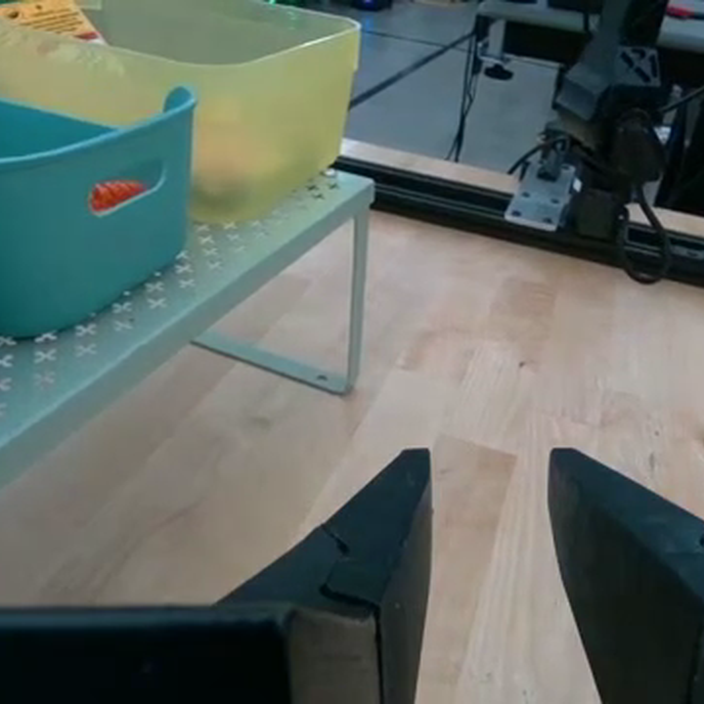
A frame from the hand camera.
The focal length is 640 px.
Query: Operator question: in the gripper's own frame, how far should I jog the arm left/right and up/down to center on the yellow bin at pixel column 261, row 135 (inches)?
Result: 3.3 in left and 2.1 in up
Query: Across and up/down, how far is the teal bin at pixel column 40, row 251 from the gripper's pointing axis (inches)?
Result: 5.0 in left and 0.9 in up
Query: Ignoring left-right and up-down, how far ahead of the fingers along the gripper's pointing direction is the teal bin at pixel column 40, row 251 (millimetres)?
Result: 88 mm
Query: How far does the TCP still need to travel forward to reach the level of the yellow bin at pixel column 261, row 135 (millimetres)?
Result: 189 mm
